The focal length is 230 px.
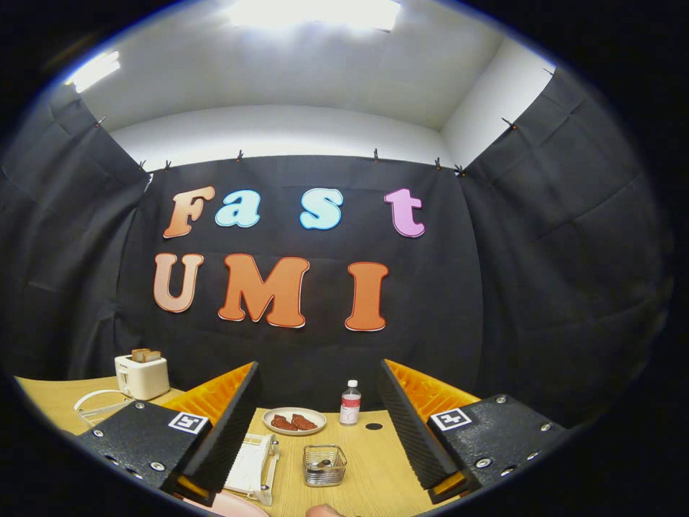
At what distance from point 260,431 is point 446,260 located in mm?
984

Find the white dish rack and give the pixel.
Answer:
(255, 467)

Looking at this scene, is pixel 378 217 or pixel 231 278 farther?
pixel 378 217

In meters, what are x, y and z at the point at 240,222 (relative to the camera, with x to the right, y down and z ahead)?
(-0.450, -0.184, 0.950)

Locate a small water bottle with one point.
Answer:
(350, 403)

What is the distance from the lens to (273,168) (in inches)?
43.54

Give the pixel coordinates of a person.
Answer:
[323, 510]

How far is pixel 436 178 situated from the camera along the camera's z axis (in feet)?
3.714

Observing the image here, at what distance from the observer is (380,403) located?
70.9cm

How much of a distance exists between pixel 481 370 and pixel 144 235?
1753 mm

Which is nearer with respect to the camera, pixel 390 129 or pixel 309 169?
pixel 309 169

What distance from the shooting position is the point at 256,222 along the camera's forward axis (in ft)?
3.129

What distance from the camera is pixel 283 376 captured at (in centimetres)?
72.3

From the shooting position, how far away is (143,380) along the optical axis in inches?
15.98

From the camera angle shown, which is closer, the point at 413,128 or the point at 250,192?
the point at 250,192

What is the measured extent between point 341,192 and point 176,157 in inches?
51.56

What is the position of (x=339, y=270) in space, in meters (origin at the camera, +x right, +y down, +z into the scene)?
(-0.017, 0.051, 0.890)

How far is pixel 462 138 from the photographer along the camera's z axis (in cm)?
149.7

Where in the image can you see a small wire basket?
(324,466)

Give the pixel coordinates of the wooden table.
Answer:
(376, 467)

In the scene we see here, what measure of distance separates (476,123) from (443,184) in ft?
3.135

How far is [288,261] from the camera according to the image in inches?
34.87
